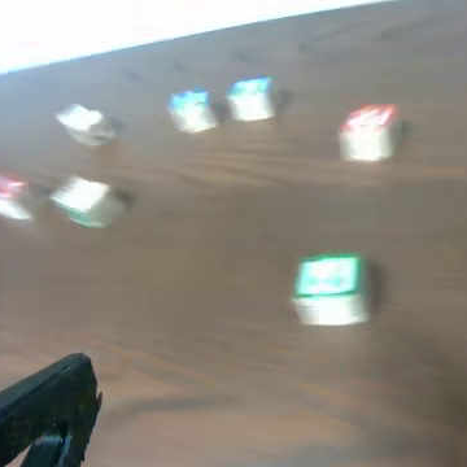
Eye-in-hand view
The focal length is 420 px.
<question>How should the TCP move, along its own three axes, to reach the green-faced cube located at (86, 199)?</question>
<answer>left 18.7 cm, down 5.7 cm and forward 27.8 cm</answer>
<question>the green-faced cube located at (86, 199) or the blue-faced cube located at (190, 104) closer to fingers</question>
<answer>the green-faced cube</answer>
